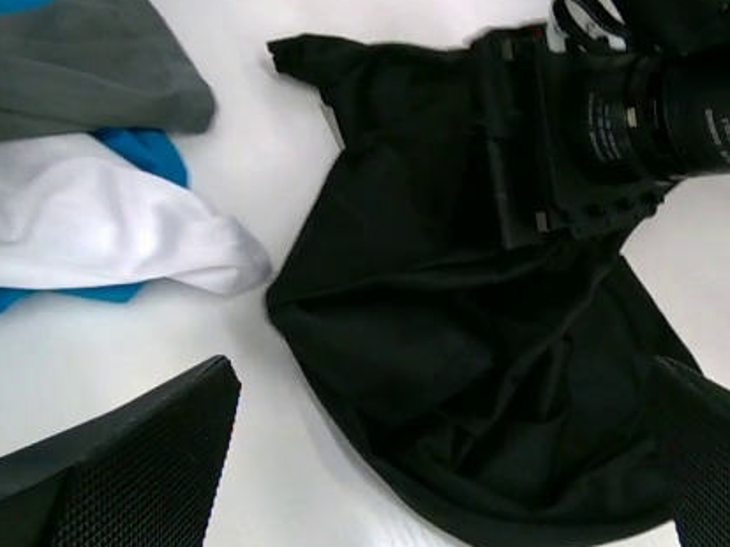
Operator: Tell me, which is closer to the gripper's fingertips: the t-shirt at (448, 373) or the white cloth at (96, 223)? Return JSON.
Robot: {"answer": "t-shirt"}
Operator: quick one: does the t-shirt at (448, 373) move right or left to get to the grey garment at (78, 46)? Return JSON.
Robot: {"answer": "left"}
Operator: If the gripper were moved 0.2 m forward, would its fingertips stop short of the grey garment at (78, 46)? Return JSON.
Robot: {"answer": true}
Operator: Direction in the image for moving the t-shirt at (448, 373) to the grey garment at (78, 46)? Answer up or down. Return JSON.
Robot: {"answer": "up"}
